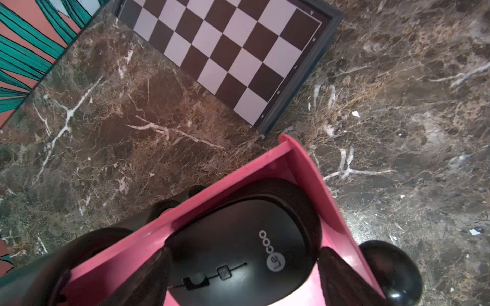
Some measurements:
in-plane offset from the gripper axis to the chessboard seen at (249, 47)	5 millimetres to the right; 104 millimetres up
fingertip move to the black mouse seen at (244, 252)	0 millimetres to the right; 9 millimetres up; 5 millimetres back
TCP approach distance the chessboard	147 millimetres
